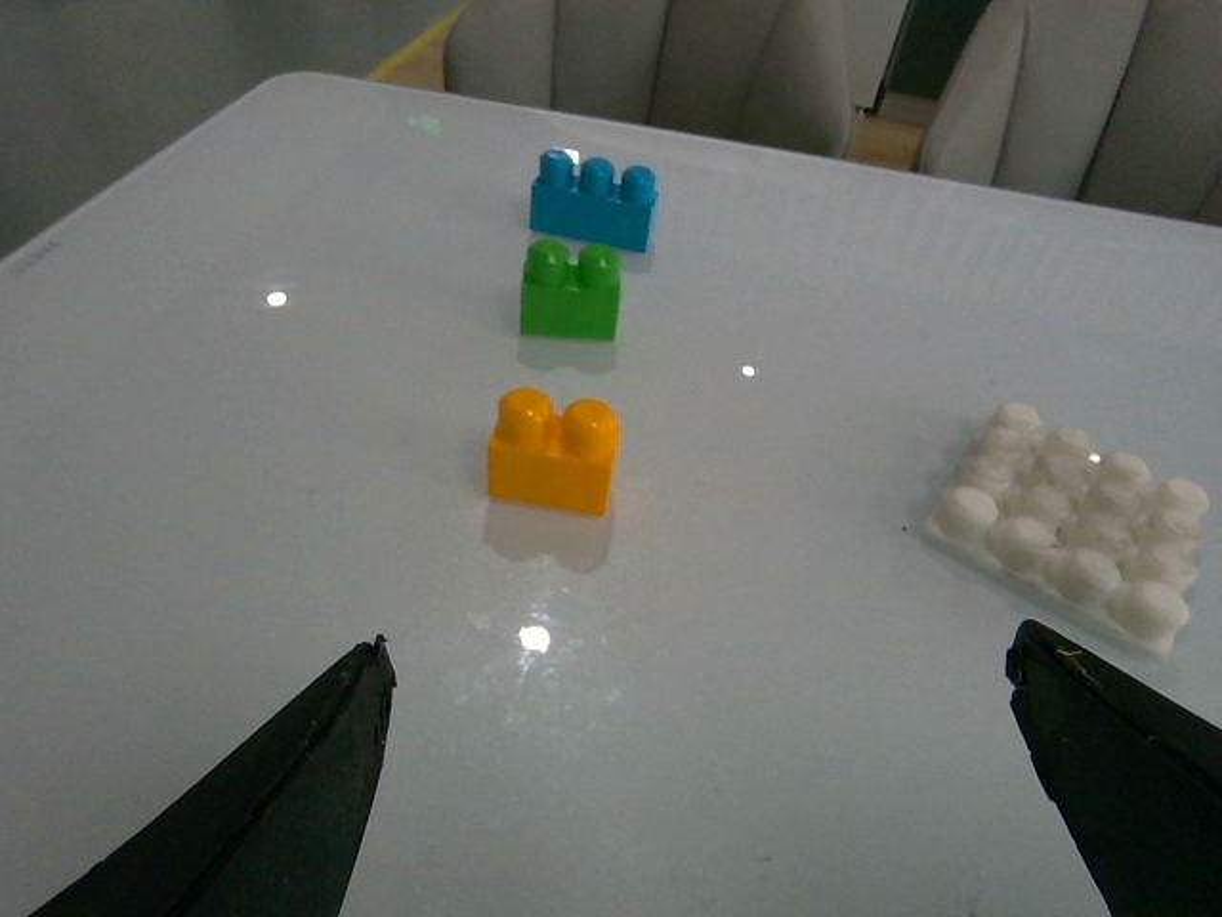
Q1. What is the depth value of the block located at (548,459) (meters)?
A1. about 0.372 meters

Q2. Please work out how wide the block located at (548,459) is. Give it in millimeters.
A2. about 62 millimeters

